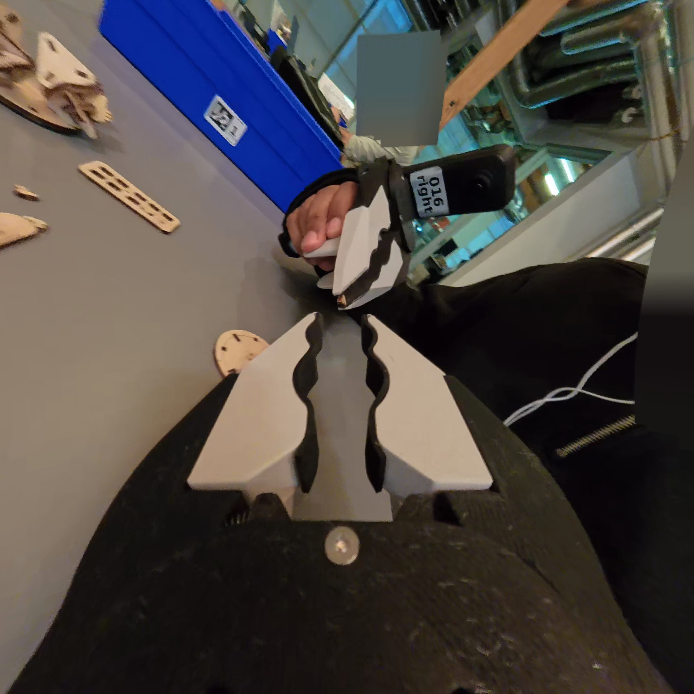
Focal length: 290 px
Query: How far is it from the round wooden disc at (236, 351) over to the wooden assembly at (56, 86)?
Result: approx. 6.9 inches
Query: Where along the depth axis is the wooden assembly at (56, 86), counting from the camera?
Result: approx. 6.3 inches
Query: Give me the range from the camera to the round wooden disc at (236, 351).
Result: approx. 7.2 inches
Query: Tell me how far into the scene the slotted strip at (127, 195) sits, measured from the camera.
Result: approx. 7.5 inches
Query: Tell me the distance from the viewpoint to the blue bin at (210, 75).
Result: approx. 12.7 inches
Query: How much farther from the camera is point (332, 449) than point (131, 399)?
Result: approx. 3.1 inches
